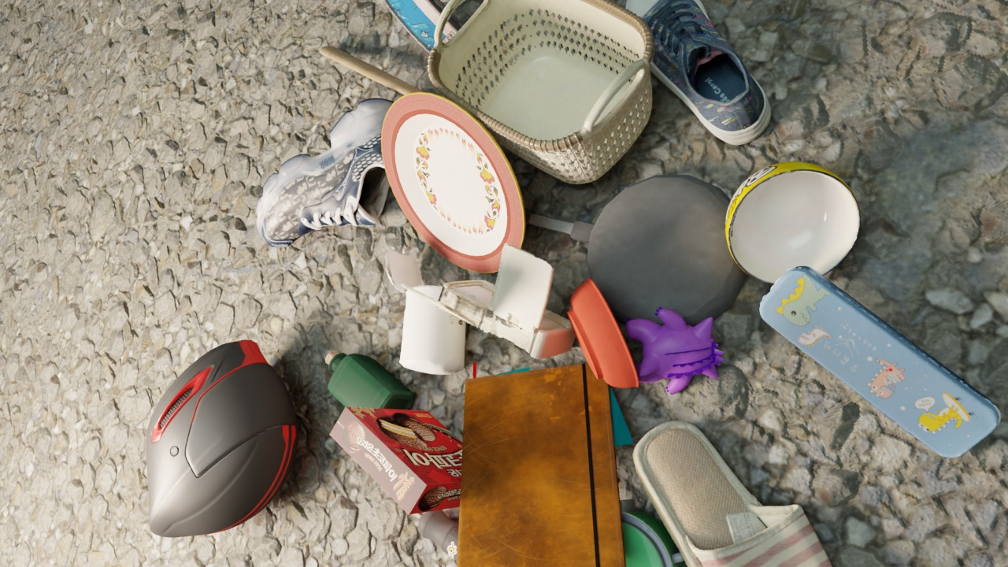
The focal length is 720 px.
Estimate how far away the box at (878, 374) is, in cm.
63.3
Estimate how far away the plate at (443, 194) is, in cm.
84.8
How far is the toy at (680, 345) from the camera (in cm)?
72.7
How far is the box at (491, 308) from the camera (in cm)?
77.5
